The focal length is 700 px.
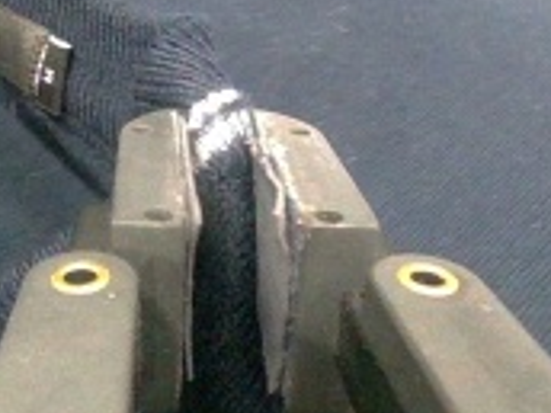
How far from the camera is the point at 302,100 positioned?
221mm

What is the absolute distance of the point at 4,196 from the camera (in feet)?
0.554

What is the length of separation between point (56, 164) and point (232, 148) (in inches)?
3.60

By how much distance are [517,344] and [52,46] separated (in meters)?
0.102

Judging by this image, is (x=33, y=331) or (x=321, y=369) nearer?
(x=33, y=331)

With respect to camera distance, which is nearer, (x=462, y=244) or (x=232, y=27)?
(x=462, y=244)

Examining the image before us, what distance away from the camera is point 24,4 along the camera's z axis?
139 mm

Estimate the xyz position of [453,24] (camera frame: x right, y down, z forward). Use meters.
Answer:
(0.061, -0.064, 0.252)

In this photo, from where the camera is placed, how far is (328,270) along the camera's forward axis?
0.082m

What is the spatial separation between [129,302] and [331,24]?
0.649 feet

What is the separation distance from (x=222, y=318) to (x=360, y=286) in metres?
0.022

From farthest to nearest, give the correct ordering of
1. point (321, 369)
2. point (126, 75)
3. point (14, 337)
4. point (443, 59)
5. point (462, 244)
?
1. point (443, 59)
2. point (462, 244)
3. point (126, 75)
4. point (321, 369)
5. point (14, 337)

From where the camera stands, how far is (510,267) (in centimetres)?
18.8

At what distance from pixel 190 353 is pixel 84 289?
26 mm

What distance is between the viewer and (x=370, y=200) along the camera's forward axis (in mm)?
197

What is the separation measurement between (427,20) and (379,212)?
0.092 metres

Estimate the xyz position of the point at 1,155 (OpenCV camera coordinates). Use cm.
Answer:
(-7.3, -1.3, 17.6)

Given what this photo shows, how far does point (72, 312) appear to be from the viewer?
64 mm

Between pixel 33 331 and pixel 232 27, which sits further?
pixel 232 27

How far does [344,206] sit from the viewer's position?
8.4cm

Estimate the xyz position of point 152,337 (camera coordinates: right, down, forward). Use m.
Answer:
(-0.015, 0.015, 0.081)

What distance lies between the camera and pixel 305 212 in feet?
0.269

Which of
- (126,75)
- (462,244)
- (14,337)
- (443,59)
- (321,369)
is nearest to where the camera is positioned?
(14,337)
